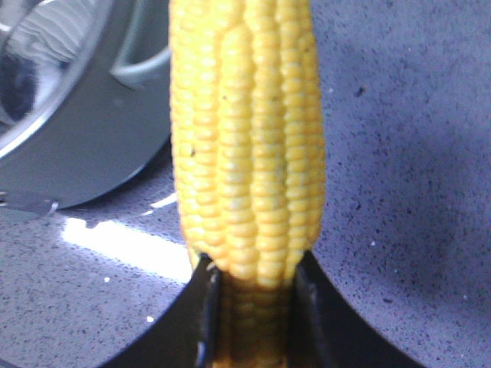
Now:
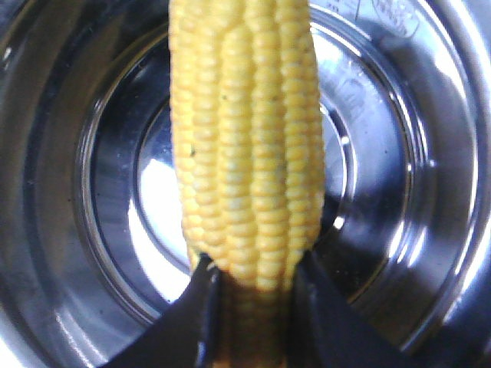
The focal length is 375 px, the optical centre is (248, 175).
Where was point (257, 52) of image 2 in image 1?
moved
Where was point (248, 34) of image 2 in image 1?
moved
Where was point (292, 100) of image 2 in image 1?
moved
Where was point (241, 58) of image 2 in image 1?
moved
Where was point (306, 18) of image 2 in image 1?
moved
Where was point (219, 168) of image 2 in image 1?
moved
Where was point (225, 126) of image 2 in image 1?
moved
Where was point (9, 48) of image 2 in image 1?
out of view
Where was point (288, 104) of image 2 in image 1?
moved
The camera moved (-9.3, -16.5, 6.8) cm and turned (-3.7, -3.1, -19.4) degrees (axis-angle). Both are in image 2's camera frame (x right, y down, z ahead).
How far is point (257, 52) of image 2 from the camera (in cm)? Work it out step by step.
In image 1: it moved, so can't triangulate
Estimated depth ≈ 8.6 cm
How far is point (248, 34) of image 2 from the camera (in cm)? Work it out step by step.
In image 1: it moved, so can't triangulate
Estimated depth ≈ 8.6 cm
